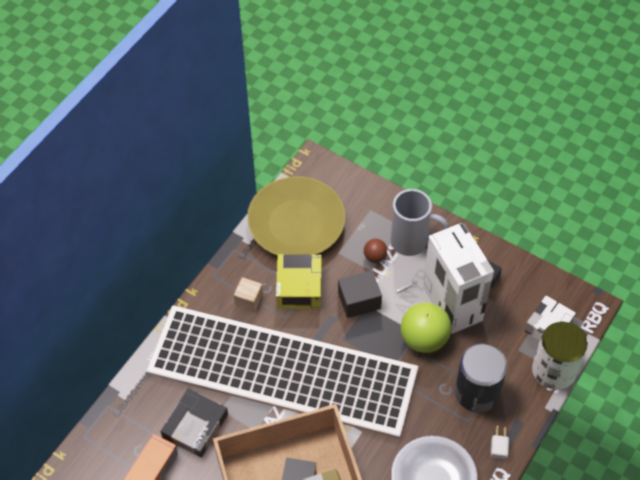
Estimate depth: the keyboard at x=283, y=370. Answer in metres.
roughly 1.97 m

Estimate depth: the ball at x=375, y=250. Answer in metres.
roughly 2.07 m

Estimate depth: the can at x=480, y=377. Answer in metres.
roughly 1.86 m

Estimate depth: point x=441, y=320. Answer in metres.
roughly 1.96 m

Estimate depth: point x=345, y=278. Answer in metres.
roughly 2.03 m

Estimate depth: the mug at x=412, y=230. Answer in metres.
roughly 2.04 m

What is the distance between the can at x=480, y=377 and point x=249, y=191, measured point to point, in metres?
roughly 0.83 m

Between point x=67, y=21 and point x=177, y=370, which is at greater depth?
point x=67, y=21

